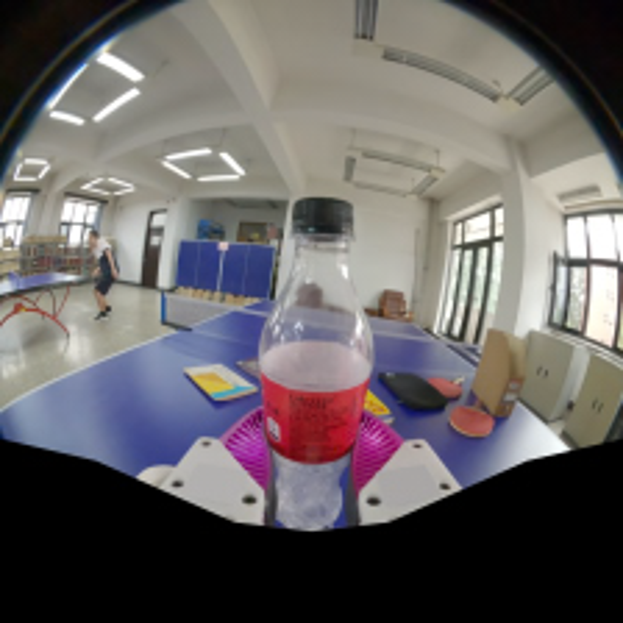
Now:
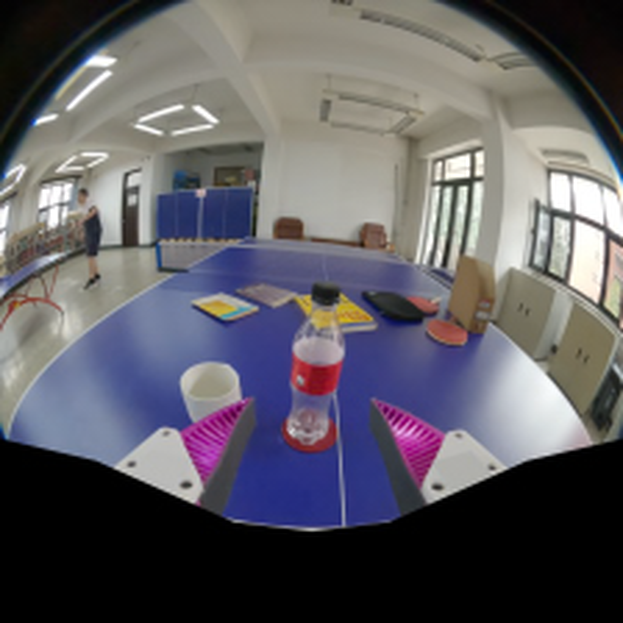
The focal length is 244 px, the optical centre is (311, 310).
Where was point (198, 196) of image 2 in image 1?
[220, 248]
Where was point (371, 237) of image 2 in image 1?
[390, 305]
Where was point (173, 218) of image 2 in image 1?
[193, 267]
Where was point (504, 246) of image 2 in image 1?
[524, 308]
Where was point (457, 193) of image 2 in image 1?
[477, 255]
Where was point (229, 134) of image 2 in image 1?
[254, 188]
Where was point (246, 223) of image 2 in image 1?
[265, 284]
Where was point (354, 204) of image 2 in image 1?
[374, 270]
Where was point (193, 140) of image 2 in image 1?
[219, 190]
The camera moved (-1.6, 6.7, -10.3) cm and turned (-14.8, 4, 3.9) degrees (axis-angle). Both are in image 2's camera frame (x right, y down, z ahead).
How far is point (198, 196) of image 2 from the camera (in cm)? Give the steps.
In image 1: (220, 248)
Lens distortion: too large to triangulate
Depth ~ 545.4 cm
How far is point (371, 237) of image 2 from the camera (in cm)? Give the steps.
In image 1: (390, 305)
Lens distortion: small
Corrected for the turn = (390, 305) rotated by (14.8, -4, -3.9) degrees = (372, 236)
Shift in x = 372 - 371 = 1 px, too small to triangulate
Depth ~ 581.5 cm
